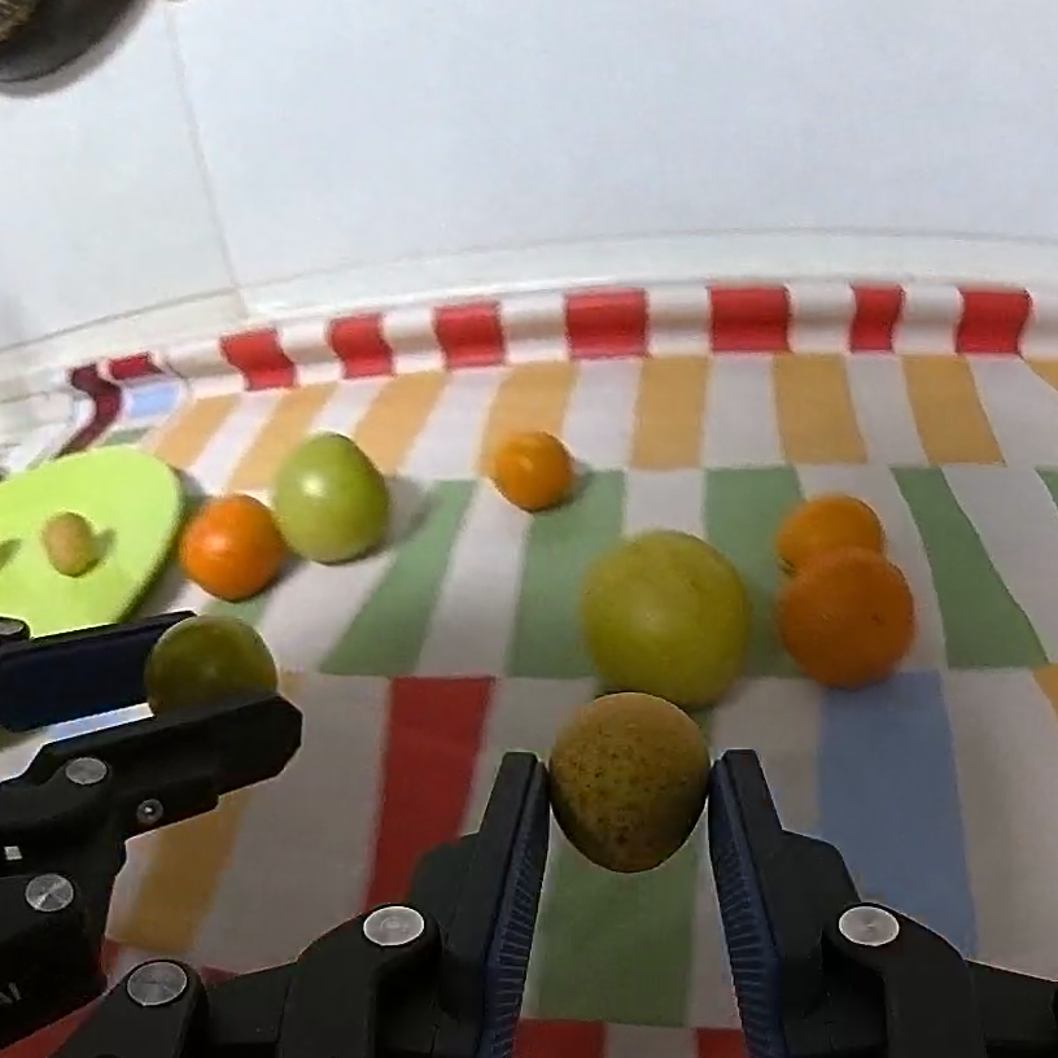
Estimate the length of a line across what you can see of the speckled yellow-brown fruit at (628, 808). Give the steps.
True size: about 2.8 cm
Edges: (628, 694), (628, 873)
Apparent size = 873 - 694 = 179 px
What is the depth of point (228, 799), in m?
0.219
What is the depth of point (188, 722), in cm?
12.2
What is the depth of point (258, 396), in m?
0.440
